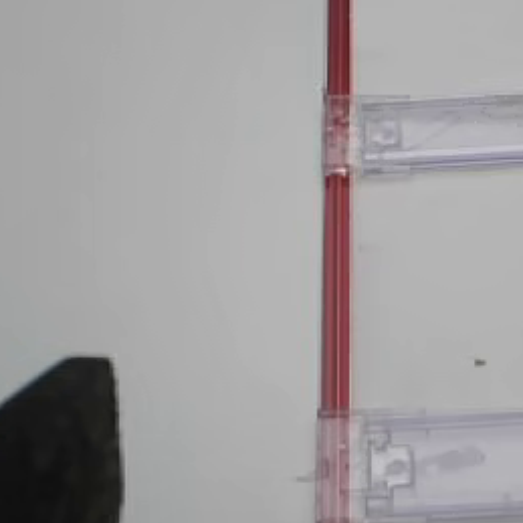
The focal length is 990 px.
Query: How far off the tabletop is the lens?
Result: 12.8 inches
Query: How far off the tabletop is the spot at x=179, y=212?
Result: 0.0 inches
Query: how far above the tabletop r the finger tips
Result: 8.2 inches
